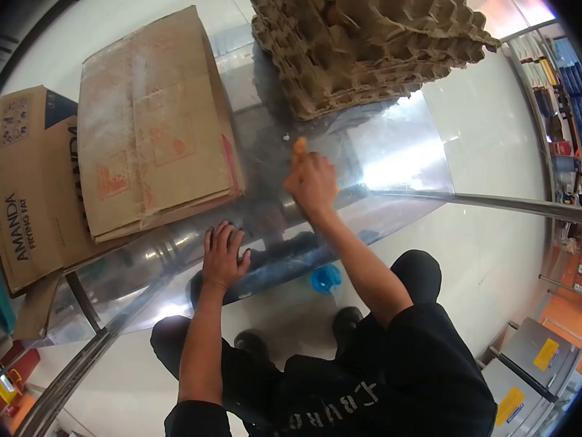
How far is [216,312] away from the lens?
1.213 feet

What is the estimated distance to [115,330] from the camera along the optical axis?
1.487ft

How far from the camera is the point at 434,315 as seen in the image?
241 mm

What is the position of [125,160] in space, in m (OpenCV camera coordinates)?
(-0.252, -0.091, 0.263)

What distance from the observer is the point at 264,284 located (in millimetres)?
511

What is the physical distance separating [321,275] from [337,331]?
23.3 centimetres

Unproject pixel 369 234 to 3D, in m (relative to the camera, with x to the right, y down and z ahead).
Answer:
(0.186, 0.037, 0.502)

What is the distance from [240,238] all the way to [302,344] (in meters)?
0.449

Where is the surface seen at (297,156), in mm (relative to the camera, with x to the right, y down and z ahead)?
(13, -124, 434)

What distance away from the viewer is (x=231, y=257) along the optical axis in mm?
440

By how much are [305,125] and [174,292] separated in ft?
3.265

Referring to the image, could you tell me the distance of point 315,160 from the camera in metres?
0.416

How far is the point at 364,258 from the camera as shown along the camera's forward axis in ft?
1.159

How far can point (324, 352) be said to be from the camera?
653 millimetres

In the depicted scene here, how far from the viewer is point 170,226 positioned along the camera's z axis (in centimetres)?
119.7
